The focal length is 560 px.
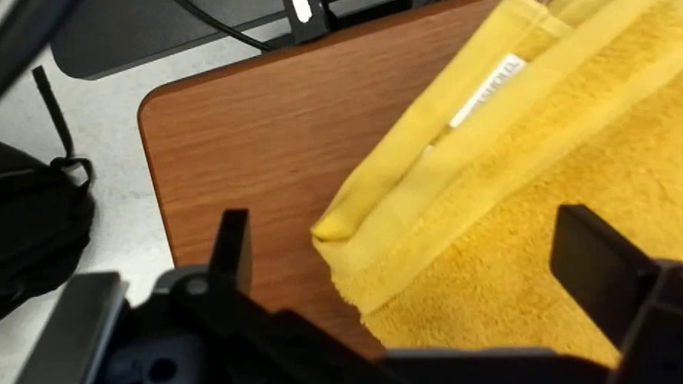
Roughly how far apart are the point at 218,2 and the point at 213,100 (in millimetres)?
73

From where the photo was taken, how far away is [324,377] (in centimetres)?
8.3

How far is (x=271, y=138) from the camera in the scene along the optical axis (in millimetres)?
274

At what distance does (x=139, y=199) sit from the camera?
1.066m

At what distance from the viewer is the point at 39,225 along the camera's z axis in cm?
91.4

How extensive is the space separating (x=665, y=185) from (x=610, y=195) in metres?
0.021

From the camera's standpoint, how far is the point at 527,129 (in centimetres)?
24.0

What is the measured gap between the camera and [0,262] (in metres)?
0.851

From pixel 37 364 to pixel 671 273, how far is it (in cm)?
11.7

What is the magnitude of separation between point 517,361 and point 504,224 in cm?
15.9

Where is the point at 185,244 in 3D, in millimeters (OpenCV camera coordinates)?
(-80, 27, 285)

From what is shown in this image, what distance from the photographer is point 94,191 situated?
1.070m

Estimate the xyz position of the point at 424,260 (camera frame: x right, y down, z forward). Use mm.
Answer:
(36, 30, 249)

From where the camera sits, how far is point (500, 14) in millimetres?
242

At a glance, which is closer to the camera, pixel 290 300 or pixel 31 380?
pixel 31 380

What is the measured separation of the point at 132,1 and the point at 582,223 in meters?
0.278

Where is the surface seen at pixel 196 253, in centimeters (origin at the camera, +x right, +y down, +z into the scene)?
(-7.4, 3.1, 28.5)

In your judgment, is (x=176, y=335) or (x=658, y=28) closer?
(x=176, y=335)

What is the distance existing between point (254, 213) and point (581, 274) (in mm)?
168

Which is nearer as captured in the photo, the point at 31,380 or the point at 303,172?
the point at 31,380

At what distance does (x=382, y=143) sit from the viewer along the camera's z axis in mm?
250
